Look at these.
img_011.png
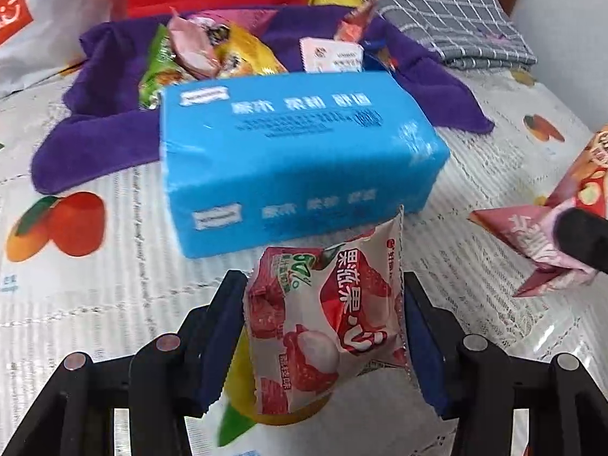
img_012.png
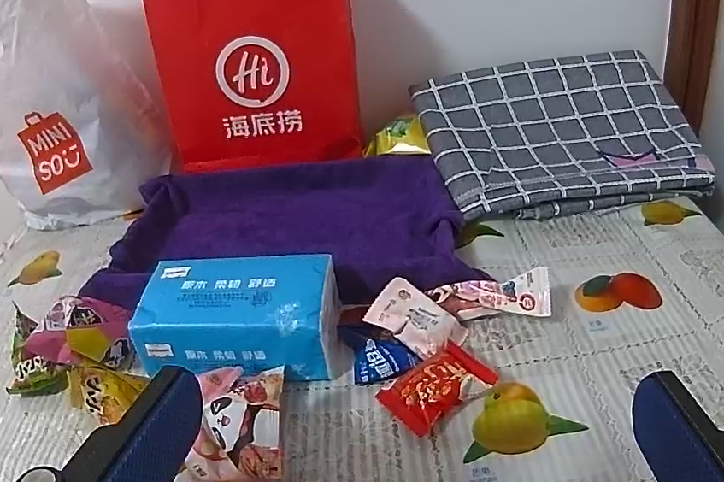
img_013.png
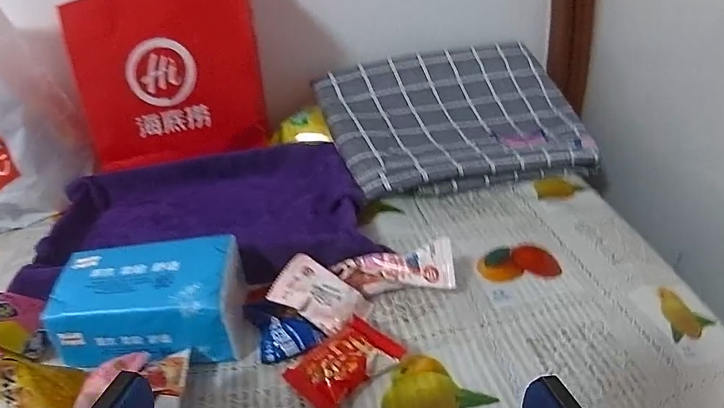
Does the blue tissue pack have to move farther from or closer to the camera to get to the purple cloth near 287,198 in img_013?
Farther.

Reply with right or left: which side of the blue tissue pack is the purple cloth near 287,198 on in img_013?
Right.

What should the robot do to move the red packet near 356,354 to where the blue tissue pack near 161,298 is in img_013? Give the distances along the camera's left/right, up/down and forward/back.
13.7 cm left, 3.5 cm up, 0.4 cm forward.

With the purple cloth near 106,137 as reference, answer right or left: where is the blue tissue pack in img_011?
Right.

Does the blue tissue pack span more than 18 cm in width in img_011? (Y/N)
N.

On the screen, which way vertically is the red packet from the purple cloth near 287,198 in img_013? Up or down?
Down.

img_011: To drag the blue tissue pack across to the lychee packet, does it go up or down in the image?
Down.

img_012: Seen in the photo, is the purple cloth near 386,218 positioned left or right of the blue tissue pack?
Right.

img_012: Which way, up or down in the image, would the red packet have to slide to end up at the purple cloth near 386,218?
Up.

